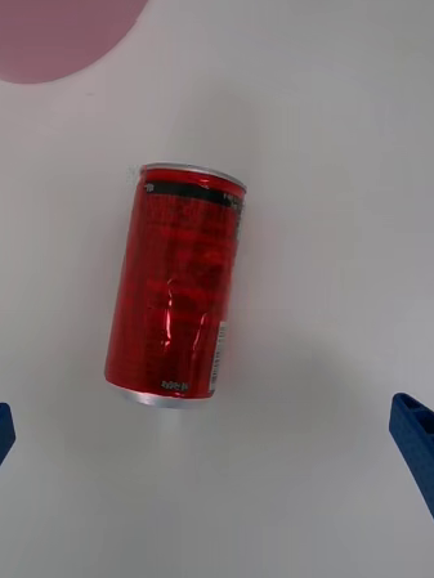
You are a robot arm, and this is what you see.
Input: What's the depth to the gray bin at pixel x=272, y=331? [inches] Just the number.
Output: Not in the image
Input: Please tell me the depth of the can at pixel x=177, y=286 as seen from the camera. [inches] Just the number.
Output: 8.6
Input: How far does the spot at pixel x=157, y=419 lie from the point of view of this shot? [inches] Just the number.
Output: 10.3
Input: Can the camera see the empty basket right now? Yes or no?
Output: No
